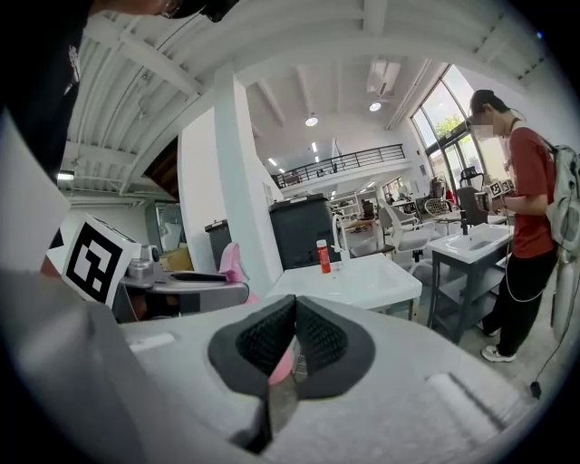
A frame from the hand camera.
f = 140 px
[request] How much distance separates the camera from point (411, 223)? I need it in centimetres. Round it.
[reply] 145 centimetres
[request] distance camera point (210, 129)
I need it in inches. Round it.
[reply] 66 inches
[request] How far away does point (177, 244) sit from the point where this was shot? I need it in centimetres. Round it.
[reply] 180 centimetres
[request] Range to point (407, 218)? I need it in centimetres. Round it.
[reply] 141 centimetres
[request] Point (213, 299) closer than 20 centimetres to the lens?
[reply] Yes
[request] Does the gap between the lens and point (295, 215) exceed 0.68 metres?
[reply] Yes
